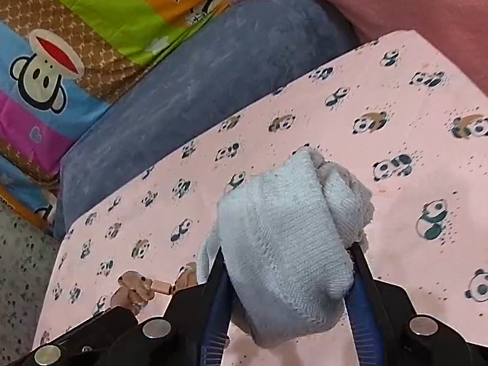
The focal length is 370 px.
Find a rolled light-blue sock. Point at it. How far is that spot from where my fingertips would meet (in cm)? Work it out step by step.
Where the fingertips would meet: at (292, 272), depth ≈ 12.9 cm
Rolled light-blue sock: at (287, 239), depth ≈ 9.7 cm
Forward = object depth - fingertip depth = 9.7 - 12.9 = -3.2 cm
Right of the fingertips ≈ -0.2 cm
Down from the fingertips ≈ -1.8 cm
Straight-line distance = sqrt(forward^2 + right^2 + down^2) = sqrt((-3.2)^2 + (-0.2)^2 + (-1.8)^2) = 3.7 cm
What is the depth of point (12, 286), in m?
0.625
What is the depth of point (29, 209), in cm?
83.7
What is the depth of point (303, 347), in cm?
23.2
